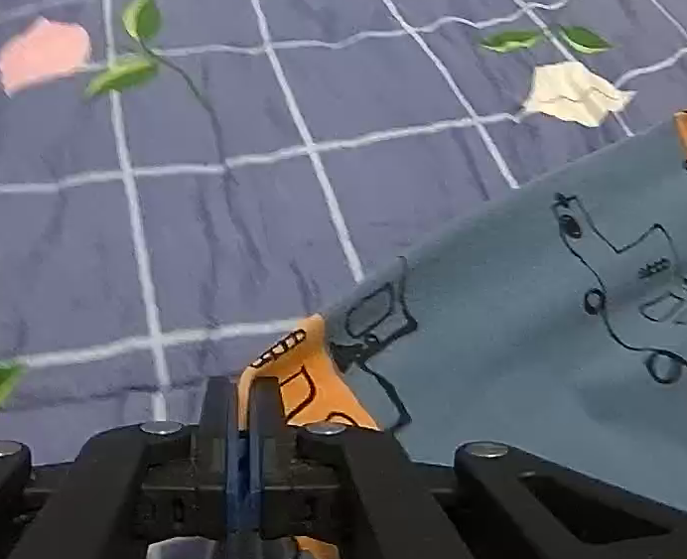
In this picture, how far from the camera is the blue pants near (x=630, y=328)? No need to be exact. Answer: 9 inches
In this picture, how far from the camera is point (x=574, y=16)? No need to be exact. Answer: 13 inches
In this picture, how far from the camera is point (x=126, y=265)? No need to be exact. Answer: 9 inches
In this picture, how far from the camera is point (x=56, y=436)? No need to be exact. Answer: 7 inches
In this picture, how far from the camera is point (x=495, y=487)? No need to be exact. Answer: 4 inches
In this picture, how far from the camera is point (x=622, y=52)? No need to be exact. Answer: 13 inches
